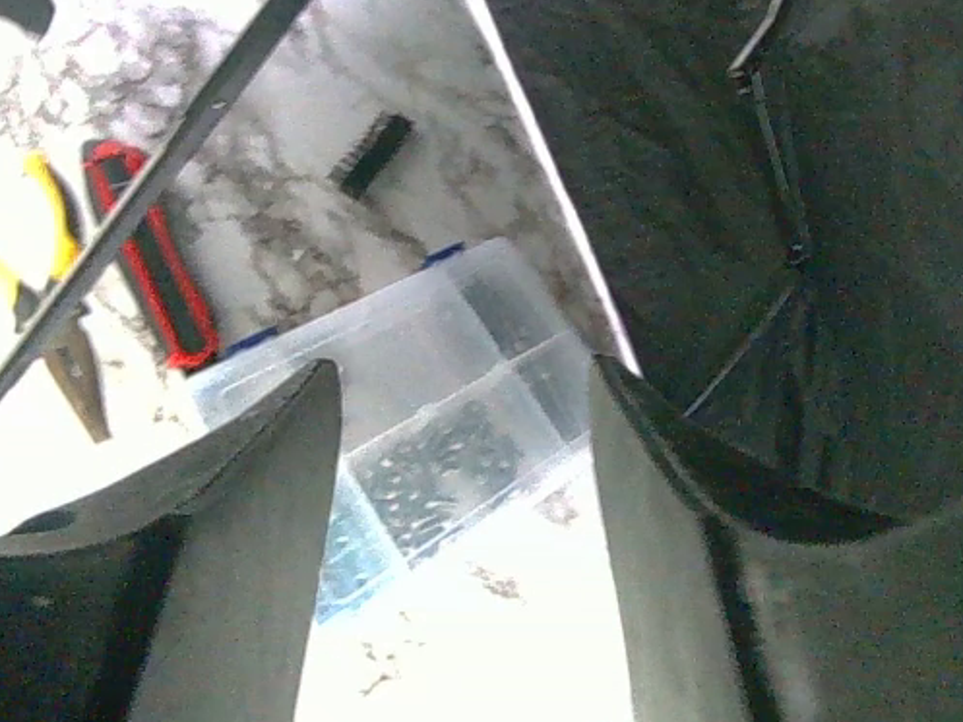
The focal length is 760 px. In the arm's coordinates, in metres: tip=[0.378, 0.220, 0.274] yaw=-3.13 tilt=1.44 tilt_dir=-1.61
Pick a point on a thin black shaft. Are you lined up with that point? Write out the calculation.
Thin black shaft: pixel (270, 24)
Spot straight below the gripper: (276, 593)
Offset right in the image ~ -0.050 m
Offset up in the image ~ 0.104 m
Image right, in the arm's axes = (cos(yaw), sin(yaw)) = (cos(-3.13), sin(-3.13)) = (-1.000, -0.012)
Image up, in the arm's axes = (-sin(yaw), cos(yaw)) = (0.012, -1.000)
Move = offset right * image right + offset up * image up = -0.050 * (-1.000, -0.012) + 0.104 * (0.012, -1.000) = (0.051, -0.103) m
Target = tip + move = (0.378, 0.220) + (0.051, -0.103) = (0.429, 0.117) m
Length of the move = sqrt(0.051**2 + (-0.103)**2) = 0.115 m
Lined up (within 0.02 m)? 0.115 >= 0.02, so no
